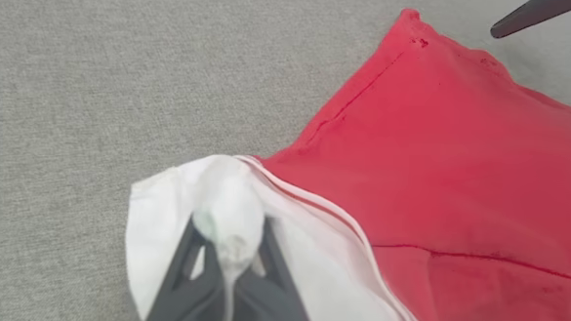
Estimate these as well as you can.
(1) Let me know the depth of the garment at (476, 165). Answer in cm. Return JSON.
Solution: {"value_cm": 32.4}
(2) is the spot at (529, 306) nearer to camera compared to the spot at (8, 317)
Return JSON.
Solution: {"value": false}
(3) Can you tell me whether the spot at (335, 191) or the spot at (23, 208) is closer to the camera? Return JSON.
Solution: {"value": "spot at (23, 208)"}
(4) The spot at (481, 69) to the garment at (476, 165), how far (cm)? Return JSON.
Solution: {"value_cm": 12.4}
(5) For this image, determine the depth of the spot at (397, 13). Answer in cm. Return JSON.
Solution: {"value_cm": 44.5}
